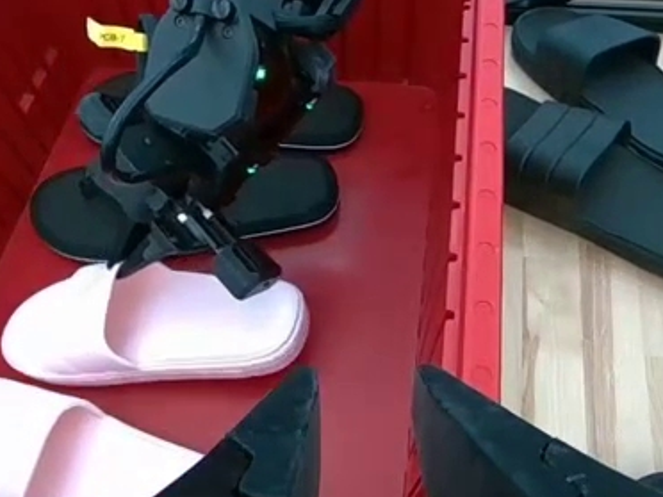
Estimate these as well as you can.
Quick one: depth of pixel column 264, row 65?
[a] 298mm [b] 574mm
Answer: a
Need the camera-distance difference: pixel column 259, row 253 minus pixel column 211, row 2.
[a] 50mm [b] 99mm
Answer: b
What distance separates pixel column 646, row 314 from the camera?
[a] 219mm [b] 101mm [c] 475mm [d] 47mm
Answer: c
